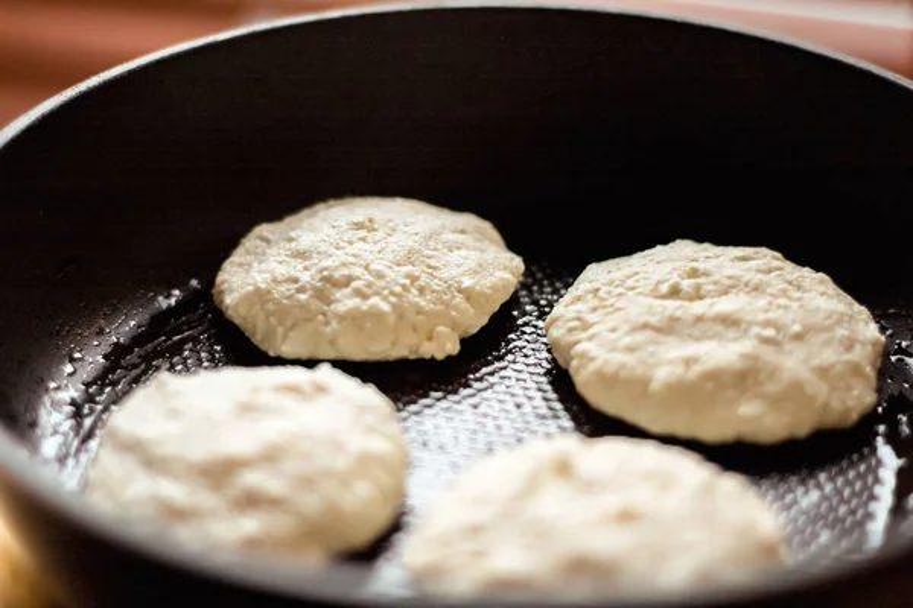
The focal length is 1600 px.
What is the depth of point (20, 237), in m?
0.463
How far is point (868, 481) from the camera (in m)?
0.427
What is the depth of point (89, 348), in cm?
47.7
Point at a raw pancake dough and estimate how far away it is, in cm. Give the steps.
Location: (592, 523)
Edge pixels: (413, 529), (775, 517)
Size in pixels = sqrt((775 - 413)^2 + (529 - 517)^2) = 362 px
Real size: about 8.2 cm
Depth = focal length * real size / size in pixels = 1600 * 8.2 / 362 = 36.2 cm
